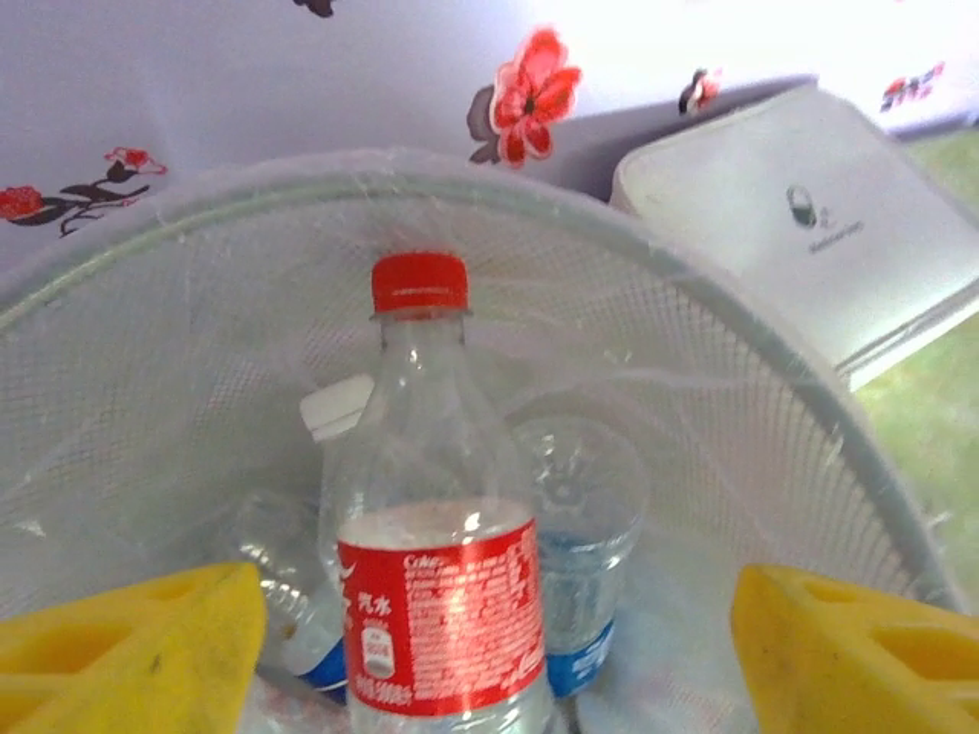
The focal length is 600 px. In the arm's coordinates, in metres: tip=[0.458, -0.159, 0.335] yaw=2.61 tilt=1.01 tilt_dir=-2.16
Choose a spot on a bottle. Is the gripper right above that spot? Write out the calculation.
Bottle: pixel (436, 535)
Spot straight below the gripper: (470, 608)
Error right in the picture ~ -0.009 m
Error up in the picture ~ 0.018 m
Picture right, in the arm's axes = (cos(yaw), sin(yaw)) = (cos(2.61), sin(2.61)) = (-0.862, 0.507)
Picture up, in the arm's axes = (-sin(yaw), cos(yaw)) = (-0.507, -0.862)
Move = error right * picture right + error up * picture up = -0.009 * (-0.862, 0.507) + 0.018 * (-0.507, -0.862) = (-0.001, -0.020) m
Target = tip + move = (0.458, -0.159) + (-0.001, -0.020) = (0.457, -0.179) m
Distance to move = sqrt((-0.001)**2 + (-0.020)**2) = 0.02002 m
Lined up (within 0.02 m)? 0.02002 >= 0.02, so no
